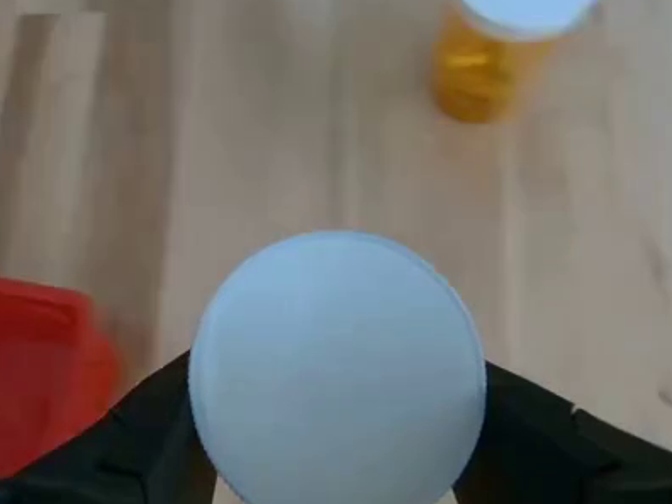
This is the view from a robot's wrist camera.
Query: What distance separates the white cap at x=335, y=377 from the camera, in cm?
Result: 8.2 centimetres
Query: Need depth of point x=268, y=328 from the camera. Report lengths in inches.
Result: 3.3 inches
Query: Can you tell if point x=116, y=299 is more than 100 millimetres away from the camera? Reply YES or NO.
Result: YES
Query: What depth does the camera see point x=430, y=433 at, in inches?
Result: 3.2 inches
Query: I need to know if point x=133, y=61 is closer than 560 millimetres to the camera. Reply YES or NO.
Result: YES
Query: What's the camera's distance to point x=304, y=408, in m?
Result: 0.080 metres
